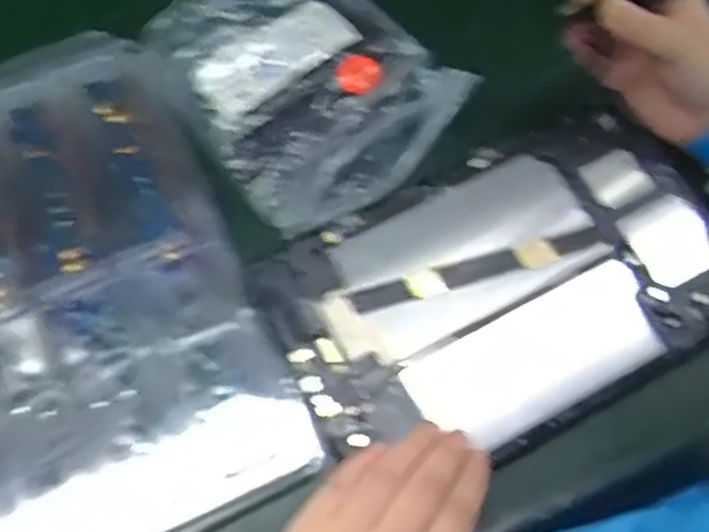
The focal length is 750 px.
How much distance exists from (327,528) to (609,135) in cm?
26.3

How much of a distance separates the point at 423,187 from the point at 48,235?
0.205 meters

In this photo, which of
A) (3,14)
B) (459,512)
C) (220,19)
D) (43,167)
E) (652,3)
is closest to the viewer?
(459,512)

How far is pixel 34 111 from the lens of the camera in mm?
428

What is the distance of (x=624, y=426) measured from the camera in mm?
382

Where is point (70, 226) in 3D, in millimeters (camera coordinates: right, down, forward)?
(-153, -21, 406)

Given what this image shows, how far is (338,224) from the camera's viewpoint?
0.407 meters

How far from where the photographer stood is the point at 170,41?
18.00 inches

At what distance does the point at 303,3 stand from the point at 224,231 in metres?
0.162

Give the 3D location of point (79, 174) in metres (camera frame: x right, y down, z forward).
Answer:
(-0.152, -0.051, 0.416)

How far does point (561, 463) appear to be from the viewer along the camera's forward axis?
38.0cm

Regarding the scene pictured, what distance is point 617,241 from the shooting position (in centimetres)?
39.8

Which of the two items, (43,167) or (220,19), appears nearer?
(43,167)

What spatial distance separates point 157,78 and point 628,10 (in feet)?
0.862

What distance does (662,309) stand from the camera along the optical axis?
38.6 cm

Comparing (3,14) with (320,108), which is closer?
(320,108)

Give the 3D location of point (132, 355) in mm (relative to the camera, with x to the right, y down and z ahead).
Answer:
(-111, 45, 378)

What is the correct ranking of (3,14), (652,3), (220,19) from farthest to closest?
(3,14), (220,19), (652,3)

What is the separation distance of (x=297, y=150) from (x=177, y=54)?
9.3 centimetres

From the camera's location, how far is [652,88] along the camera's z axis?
397mm

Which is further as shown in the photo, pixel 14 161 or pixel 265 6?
pixel 265 6

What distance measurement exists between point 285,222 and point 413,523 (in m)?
0.184

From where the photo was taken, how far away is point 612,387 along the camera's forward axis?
0.378 meters
